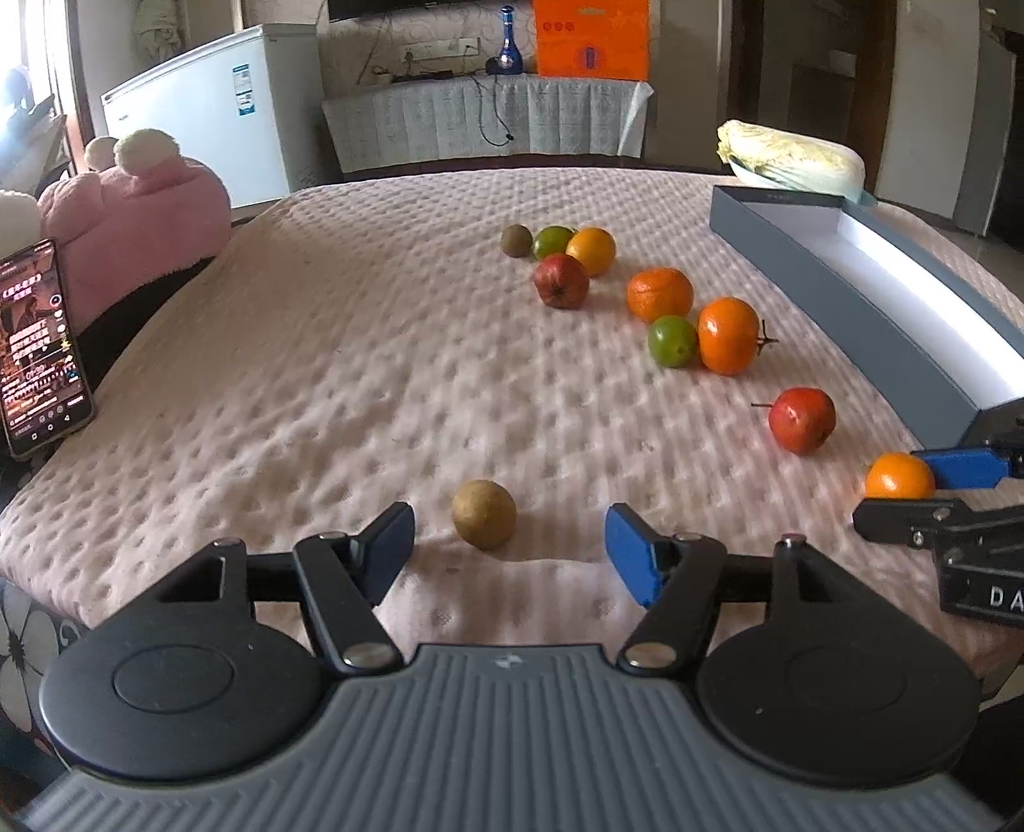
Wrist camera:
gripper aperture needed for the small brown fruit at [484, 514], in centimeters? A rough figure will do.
about 2 centimeters
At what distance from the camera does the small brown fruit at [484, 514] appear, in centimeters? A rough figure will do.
about 16 centimeters
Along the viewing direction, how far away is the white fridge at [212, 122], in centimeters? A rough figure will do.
about 126 centimeters
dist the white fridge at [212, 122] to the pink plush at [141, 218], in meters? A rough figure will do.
about 1.53 meters
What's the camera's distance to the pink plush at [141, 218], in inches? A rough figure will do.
about 11 inches
